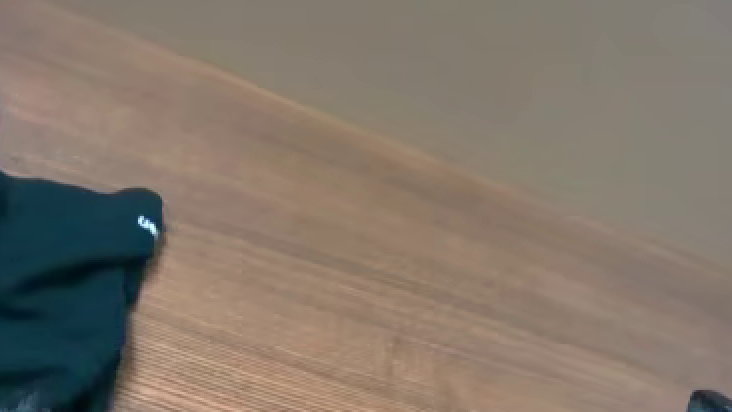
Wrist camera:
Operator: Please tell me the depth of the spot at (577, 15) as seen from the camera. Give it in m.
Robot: 0.564 m
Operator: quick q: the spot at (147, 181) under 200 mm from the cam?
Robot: no
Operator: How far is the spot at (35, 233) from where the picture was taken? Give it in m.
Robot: 0.322 m
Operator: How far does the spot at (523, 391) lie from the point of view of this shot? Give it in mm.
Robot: 395 mm
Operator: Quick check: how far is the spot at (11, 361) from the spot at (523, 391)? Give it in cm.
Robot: 27.9 cm
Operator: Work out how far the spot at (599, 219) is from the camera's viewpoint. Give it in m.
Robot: 0.670 m
